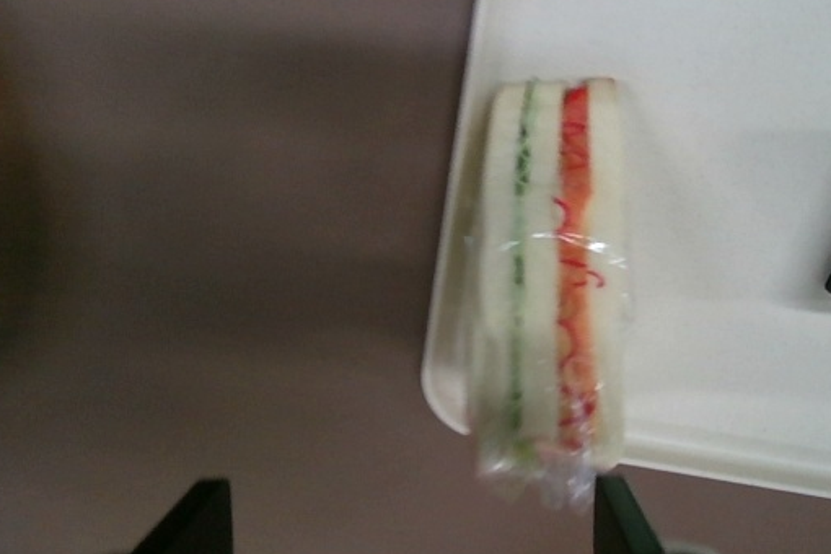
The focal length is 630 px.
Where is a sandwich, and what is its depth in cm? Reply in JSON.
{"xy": [551, 279], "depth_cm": 20.0}
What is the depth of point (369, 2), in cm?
25.3
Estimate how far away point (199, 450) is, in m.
0.335
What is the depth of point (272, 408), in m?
0.324
